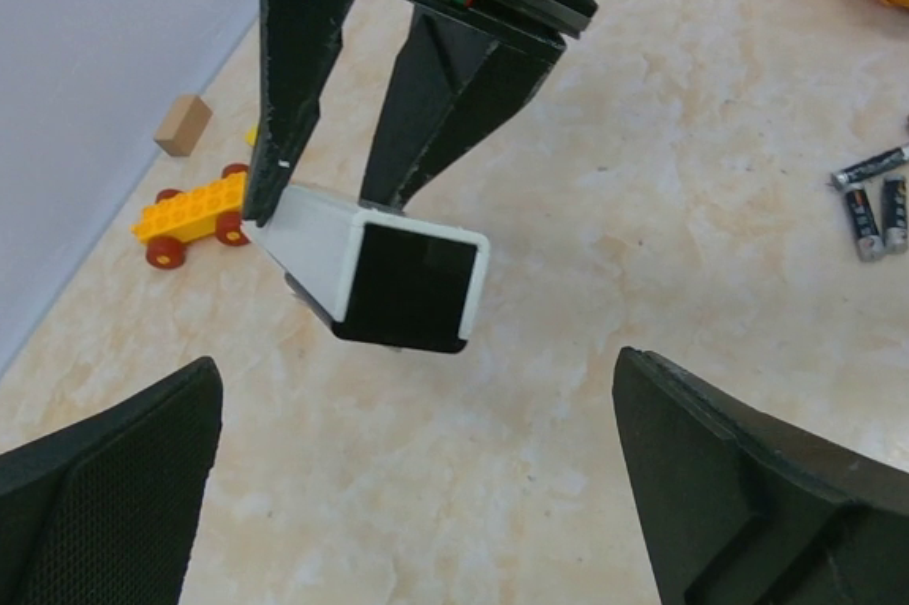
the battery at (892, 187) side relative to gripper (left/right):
right
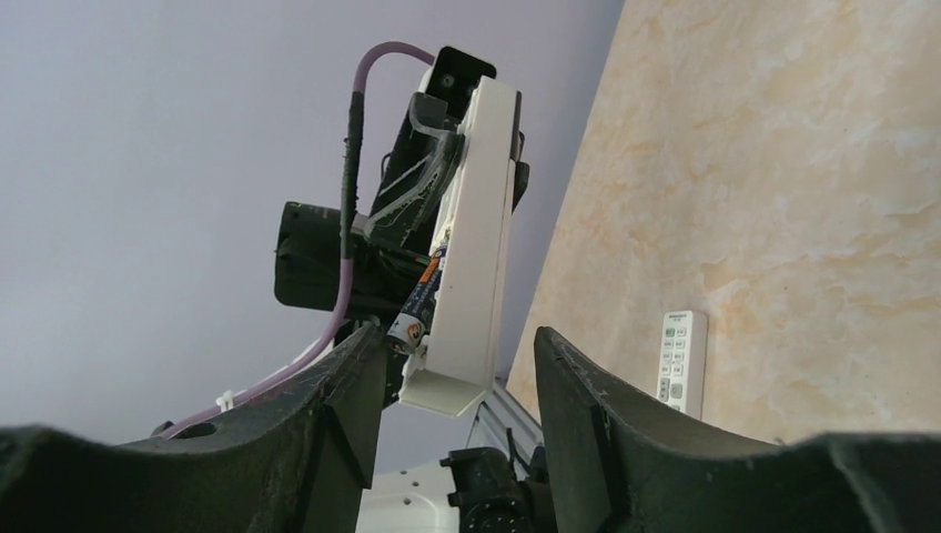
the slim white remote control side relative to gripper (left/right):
right
